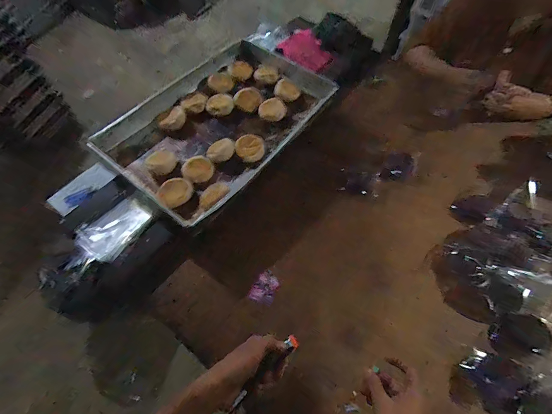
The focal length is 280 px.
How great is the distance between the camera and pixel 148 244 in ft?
2.209

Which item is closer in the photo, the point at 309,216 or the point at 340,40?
the point at 309,216

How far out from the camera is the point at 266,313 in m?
0.639

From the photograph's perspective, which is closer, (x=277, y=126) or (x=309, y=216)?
(x=309, y=216)

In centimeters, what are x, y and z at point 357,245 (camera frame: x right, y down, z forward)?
(22.2, 10.5, 76.4)

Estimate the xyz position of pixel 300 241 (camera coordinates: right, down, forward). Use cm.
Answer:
(6.5, 9.3, 74.9)

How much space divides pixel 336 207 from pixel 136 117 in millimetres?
633

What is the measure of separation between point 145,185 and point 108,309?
1.022ft

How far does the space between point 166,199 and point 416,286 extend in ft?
2.130

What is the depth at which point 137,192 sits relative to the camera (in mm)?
733

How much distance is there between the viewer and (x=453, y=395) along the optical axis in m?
0.572

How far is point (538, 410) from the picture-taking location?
522 millimetres

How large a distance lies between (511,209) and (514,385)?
418 millimetres

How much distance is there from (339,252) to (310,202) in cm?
16.1

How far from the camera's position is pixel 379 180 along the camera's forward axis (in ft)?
2.717

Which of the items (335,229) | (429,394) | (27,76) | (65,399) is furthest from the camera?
(335,229)

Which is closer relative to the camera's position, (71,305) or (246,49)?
(71,305)

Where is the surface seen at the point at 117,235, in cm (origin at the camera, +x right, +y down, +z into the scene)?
(-37.5, 6.7, 66.0)

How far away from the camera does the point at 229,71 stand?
3.203 feet

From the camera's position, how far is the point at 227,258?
0.686 meters

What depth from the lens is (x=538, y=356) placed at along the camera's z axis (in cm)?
56.4

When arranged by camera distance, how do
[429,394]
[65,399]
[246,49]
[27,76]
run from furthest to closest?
1. [246,49]
2. [429,394]
3. [65,399]
4. [27,76]

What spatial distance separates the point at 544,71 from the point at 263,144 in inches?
39.18
